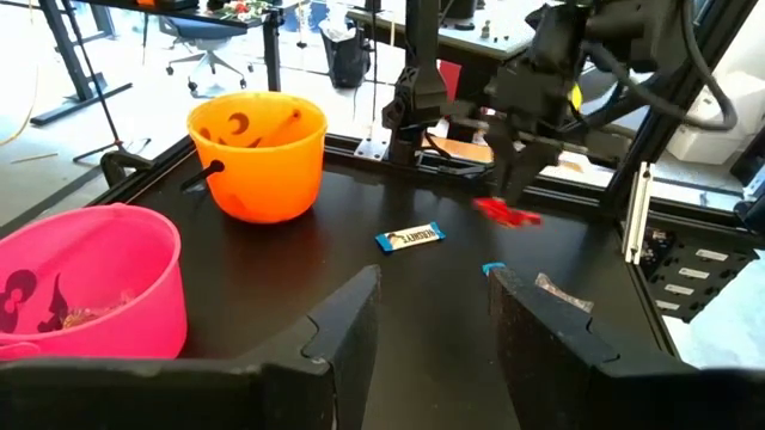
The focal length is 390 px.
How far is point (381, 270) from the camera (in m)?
0.493
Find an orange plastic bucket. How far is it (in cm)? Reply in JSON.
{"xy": [256, 130], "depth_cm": 58.3}
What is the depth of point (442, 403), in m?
0.367
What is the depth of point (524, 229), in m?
0.589
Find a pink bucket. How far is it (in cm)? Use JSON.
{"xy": [91, 260], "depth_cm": 37.5}
